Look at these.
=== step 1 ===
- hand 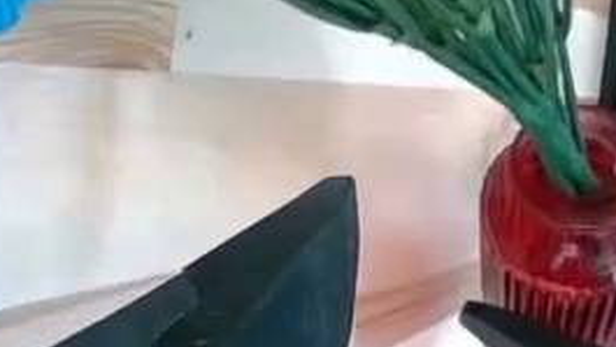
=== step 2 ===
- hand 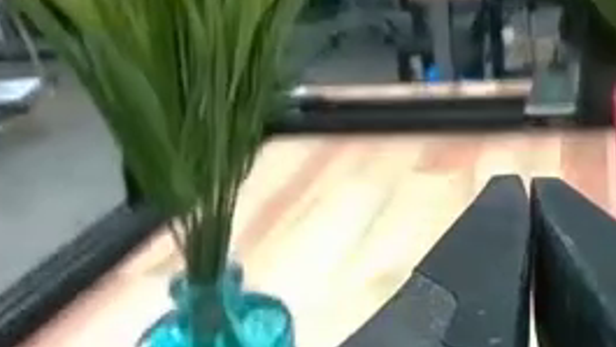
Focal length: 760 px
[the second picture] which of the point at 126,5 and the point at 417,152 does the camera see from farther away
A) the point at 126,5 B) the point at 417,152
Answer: B) the point at 417,152
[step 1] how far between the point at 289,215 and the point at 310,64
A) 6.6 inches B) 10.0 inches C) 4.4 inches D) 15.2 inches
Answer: C) 4.4 inches
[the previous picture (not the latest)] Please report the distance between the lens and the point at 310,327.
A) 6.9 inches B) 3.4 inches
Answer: B) 3.4 inches
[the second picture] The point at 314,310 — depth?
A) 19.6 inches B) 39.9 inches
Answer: A) 19.6 inches
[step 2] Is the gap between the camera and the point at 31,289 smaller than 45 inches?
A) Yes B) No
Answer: A) Yes
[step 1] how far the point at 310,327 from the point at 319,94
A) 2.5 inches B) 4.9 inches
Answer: B) 4.9 inches
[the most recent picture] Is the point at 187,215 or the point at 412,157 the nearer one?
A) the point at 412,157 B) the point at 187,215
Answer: B) the point at 187,215
